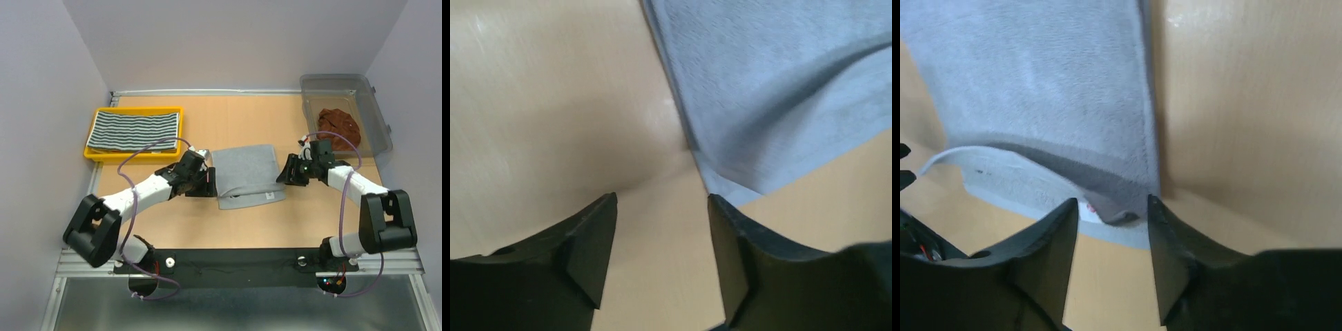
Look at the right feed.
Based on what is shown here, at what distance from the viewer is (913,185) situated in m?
0.445

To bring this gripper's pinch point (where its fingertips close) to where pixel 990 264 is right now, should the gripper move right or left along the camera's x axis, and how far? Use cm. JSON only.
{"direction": "left", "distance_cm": 2.4}

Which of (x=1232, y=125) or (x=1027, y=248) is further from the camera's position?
(x=1232, y=125)

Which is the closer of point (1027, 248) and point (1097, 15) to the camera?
point (1027, 248)

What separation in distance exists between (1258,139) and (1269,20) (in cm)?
5.0

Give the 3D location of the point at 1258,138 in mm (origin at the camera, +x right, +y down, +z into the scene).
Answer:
(64, -13, 127)

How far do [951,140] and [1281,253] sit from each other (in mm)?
330

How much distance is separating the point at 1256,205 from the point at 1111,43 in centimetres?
11.3

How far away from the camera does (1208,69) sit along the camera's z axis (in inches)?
5.01

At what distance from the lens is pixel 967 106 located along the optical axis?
9.60 inches

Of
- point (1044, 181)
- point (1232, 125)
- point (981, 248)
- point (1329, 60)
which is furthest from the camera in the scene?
point (981, 248)

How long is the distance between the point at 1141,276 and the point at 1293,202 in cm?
12.8

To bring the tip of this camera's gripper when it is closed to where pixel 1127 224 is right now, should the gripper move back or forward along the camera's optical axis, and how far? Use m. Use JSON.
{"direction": "forward", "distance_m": 0.043}

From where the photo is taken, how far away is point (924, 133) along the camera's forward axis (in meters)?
0.339

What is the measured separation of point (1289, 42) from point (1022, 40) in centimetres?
15.2

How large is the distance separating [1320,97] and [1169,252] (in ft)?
0.287

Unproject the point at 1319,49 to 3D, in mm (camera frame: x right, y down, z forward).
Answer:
(75, -45, 103)

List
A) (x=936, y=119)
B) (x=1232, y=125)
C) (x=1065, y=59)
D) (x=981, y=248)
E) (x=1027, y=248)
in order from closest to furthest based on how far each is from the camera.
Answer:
1. (x=1027, y=248)
2. (x=1232, y=125)
3. (x=1065, y=59)
4. (x=936, y=119)
5. (x=981, y=248)

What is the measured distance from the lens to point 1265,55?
0.113 m

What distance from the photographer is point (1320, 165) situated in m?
0.117

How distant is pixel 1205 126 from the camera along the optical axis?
138 mm

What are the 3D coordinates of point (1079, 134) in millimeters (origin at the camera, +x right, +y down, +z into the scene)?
(-28, -22, 179)

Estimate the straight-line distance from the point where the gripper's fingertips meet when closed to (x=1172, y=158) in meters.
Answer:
0.042

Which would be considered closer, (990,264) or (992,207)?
(990,264)

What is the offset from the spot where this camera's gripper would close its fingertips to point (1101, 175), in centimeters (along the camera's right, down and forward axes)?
(-0.9, -1.4, 3.4)

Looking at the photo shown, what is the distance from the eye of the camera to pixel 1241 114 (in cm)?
12.7

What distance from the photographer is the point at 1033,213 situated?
0.262m
